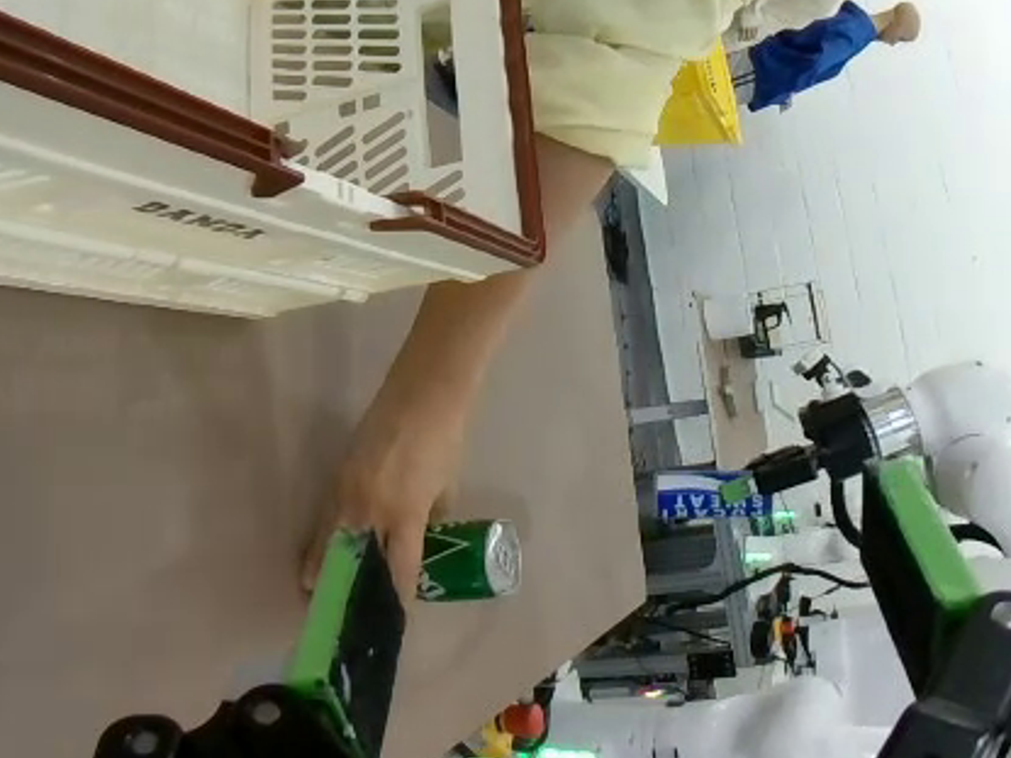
The camera sees the can at a depth of 531 mm.
The true width of the can is 62 mm.
